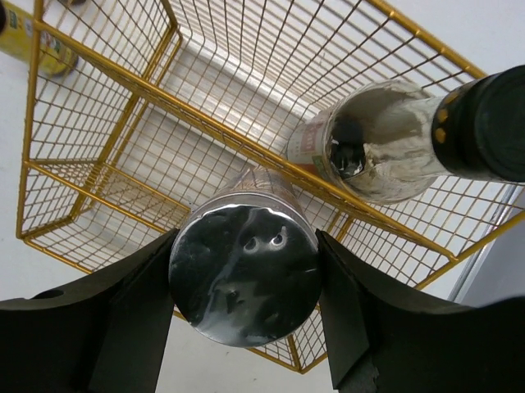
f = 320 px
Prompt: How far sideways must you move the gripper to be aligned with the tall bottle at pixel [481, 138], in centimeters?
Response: 6.9 cm to the right

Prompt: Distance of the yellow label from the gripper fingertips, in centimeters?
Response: approx. 25.8 cm

